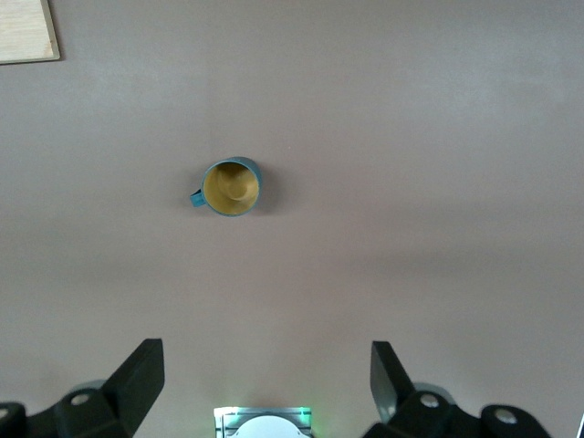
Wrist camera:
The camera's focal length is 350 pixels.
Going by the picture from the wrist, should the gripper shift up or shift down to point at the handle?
Up
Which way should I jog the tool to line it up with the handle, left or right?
Left
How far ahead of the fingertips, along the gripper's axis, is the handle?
363 millimeters
